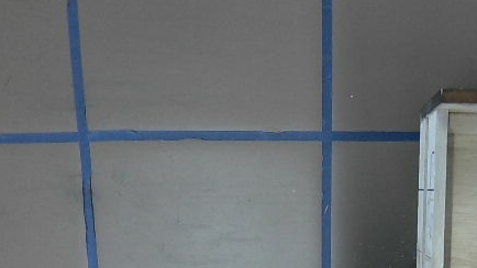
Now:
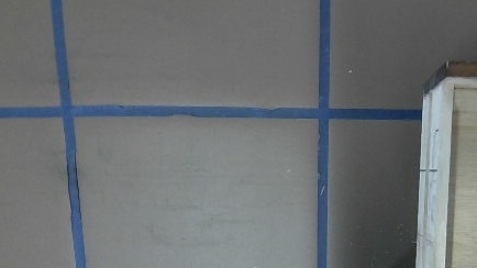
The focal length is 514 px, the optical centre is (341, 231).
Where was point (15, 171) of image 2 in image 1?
[33, 194]
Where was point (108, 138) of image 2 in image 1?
[122, 162]
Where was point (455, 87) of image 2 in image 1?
[450, 112]
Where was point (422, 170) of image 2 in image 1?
[420, 189]
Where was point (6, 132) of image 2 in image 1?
[25, 156]
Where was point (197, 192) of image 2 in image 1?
[206, 212]
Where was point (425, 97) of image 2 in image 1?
[423, 121]
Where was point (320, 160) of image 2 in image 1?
[323, 181]
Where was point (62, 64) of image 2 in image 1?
[79, 92]
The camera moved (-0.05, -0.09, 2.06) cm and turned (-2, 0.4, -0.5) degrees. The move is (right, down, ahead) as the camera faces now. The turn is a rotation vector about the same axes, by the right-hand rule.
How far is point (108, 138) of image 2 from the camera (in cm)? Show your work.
Match in image 1: (122, 162)
Lens distortion: small
Without the rotation = (122, 162) rotated by (2, -0.4, 0.5) degrees = (117, 141)
Disparity in x = 117 - 108 = 9 px, too small to triangulate
Estimated depth ≈ 48.3 cm
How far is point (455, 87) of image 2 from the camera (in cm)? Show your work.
Match in image 1: (450, 112)
Lens distortion: small
Without the rotation = (450, 112) rotated by (2, -0.4, 0.5) degrees = (448, 94)
Disparity in x = 448 - 455 = -7 px, too small to triangulate
Estimated depth ≈ 32.8 cm
